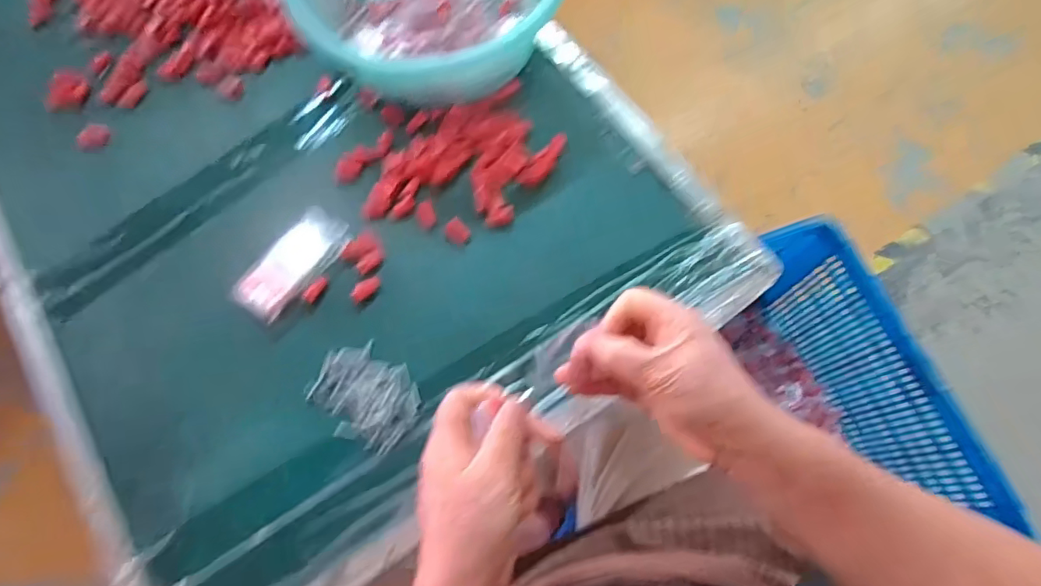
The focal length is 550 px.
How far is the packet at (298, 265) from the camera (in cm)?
50.9
